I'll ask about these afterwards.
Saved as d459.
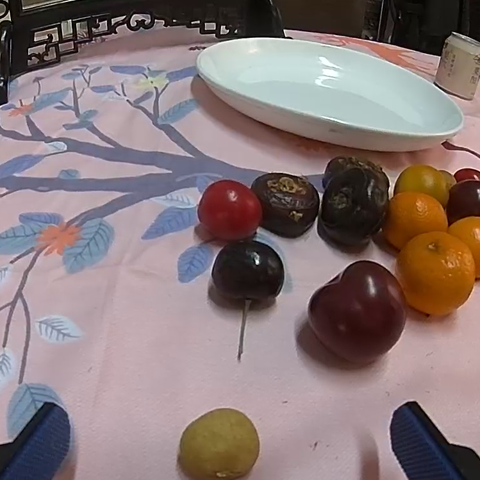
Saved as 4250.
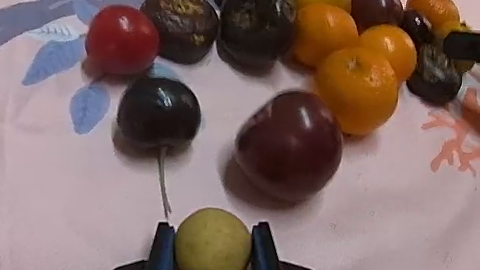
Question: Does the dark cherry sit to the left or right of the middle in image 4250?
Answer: Left.

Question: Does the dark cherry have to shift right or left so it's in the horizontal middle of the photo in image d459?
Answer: Left.

